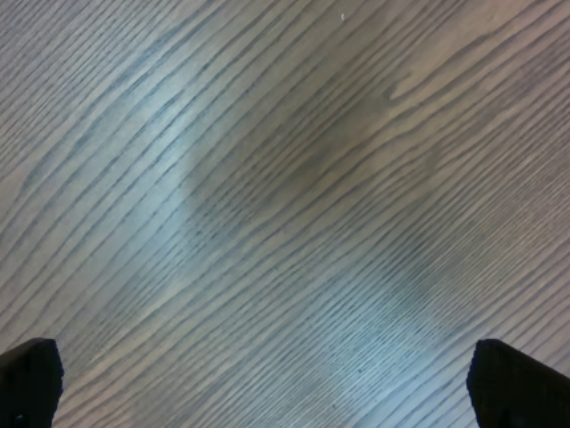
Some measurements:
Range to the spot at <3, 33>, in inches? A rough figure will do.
9
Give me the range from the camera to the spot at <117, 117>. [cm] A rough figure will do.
26
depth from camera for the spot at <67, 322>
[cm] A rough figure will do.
28
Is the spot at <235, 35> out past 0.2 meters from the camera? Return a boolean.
True
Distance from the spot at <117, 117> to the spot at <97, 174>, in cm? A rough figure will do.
4
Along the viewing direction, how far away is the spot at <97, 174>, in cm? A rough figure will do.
27
